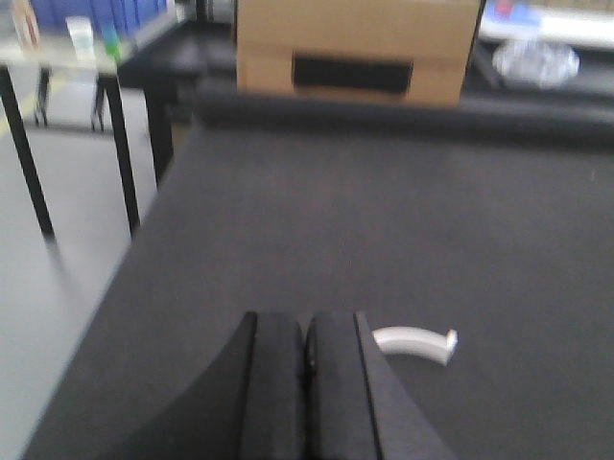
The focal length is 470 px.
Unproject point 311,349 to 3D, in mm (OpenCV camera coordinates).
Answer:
(3, 28, 95)

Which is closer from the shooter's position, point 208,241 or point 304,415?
point 304,415

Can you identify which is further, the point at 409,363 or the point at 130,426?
the point at 409,363

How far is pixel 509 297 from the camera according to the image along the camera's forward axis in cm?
64.8

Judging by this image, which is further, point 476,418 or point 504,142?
point 504,142

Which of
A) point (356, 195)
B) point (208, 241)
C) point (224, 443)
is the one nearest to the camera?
point (224, 443)

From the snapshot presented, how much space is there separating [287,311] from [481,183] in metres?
0.506

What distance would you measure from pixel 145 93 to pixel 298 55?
1.866 ft

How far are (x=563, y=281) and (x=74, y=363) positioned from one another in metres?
0.650

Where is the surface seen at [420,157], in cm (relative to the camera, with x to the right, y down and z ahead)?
(25.7, -10.8, 97.6)

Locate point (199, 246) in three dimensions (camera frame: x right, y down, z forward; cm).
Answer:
(-14.2, 5.4, 69.2)

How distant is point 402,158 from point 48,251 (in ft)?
4.731

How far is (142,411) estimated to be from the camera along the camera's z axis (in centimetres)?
47.7

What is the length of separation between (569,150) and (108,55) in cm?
128.9

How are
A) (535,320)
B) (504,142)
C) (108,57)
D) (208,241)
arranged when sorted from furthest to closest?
1. (108,57)
2. (504,142)
3. (208,241)
4. (535,320)

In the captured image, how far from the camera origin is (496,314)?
61.8 cm

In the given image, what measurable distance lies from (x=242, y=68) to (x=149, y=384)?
0.649 m

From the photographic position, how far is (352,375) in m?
0.086

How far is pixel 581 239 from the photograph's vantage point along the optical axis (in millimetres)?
772

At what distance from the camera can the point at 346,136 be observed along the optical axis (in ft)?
3.287

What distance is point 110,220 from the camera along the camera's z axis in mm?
1970

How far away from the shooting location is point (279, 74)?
37.60 inches

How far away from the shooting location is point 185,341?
21.67 inches
